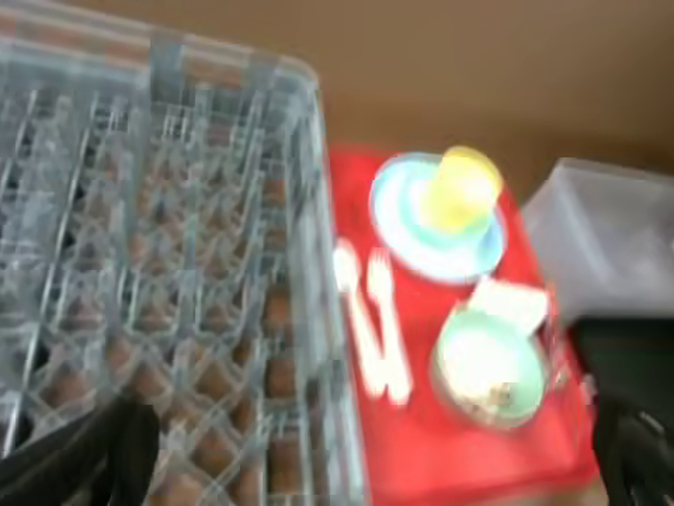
Is distance camera to the spot at (45, 138) smaller than 270 mm?
No.
Please tell me the depth of the spot at (183, 270) as seen from the camera.
Around 435 mm.
Depth-wise, the spot at (319, 273) or the spot at (489, 312): which comes first?
The spot at (319, 273).
Give an estimate of the distance between the spot at (183, 270) and the spot at (646, 387).
Around 555 mm.
Quick one: depth of the spot at (478, 284)?
Around 534 mm.
Quick check: how far is the spot at (478, 284) from the spot at (45, 138)?
Around 482 mm.
depth of the spot at (423, 312)
Around 497 mm.
